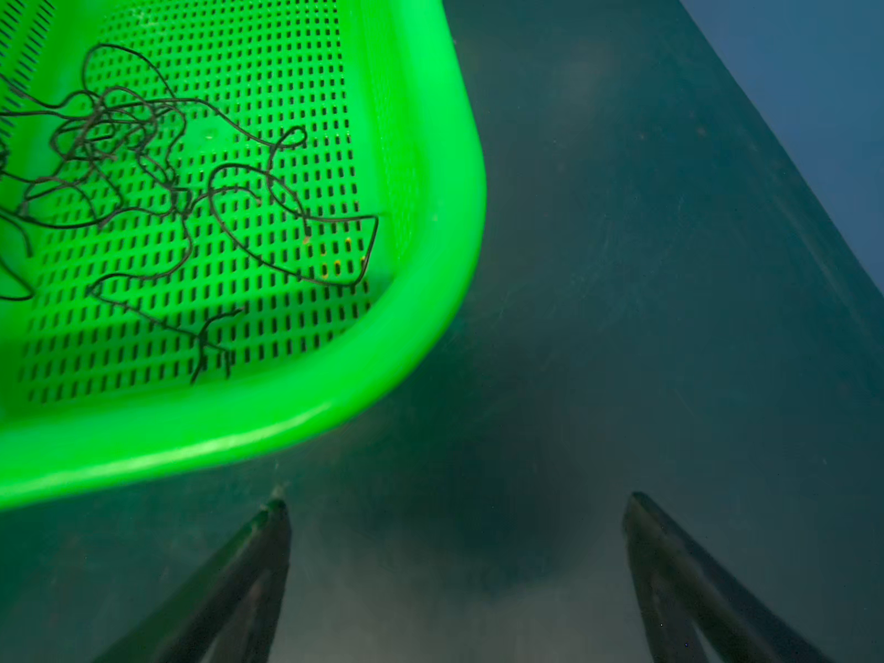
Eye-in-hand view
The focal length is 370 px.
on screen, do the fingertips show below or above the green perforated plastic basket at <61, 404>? below
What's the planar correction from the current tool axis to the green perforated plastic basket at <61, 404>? left: 17.6 cm / down: 2.2 cm
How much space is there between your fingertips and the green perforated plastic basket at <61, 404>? roughly 19.0 cm
